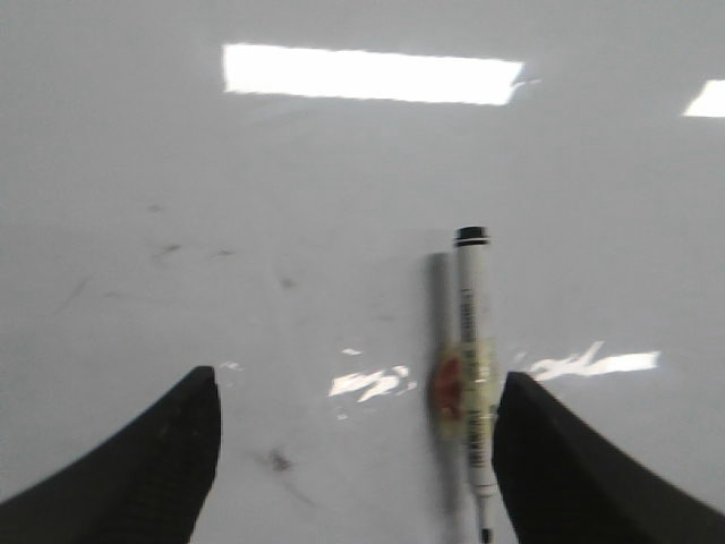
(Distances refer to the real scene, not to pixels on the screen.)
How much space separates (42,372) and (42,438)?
0.024 meters

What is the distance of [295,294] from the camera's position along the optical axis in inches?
9.60

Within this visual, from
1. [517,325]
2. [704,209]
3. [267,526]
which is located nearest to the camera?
[267,526]

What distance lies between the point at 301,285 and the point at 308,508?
0.305 ft

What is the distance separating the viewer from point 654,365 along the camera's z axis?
303 mm

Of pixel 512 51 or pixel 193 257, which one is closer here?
pixel 193 257

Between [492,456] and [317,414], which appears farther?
[317,414]

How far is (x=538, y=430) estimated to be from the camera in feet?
0.304

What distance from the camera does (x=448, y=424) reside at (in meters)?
0.258

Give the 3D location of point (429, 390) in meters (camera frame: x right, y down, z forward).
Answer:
(0.031, 0.065, 0.259)

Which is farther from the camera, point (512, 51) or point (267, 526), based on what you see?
point (512, 51)

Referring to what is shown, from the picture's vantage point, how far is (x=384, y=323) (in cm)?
25.5

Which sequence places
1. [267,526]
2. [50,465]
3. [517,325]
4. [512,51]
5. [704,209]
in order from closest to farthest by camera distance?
[50,465] < [267,526] < [517,325] < [512,51] < [704,209]

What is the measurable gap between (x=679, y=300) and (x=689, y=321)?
0.042 feet

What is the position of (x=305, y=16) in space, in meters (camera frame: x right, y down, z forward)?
(-0.027, -0.110, 0.266)

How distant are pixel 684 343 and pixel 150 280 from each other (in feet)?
0.918

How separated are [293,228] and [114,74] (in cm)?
9.7

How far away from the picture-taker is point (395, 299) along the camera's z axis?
259 millimetres

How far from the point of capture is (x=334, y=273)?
0.823 feet

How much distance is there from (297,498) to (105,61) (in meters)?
0.198

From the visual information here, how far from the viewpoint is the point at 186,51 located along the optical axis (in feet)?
0.806

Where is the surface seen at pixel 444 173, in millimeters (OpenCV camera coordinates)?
(40, -37, 277)

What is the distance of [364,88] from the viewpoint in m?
0.270
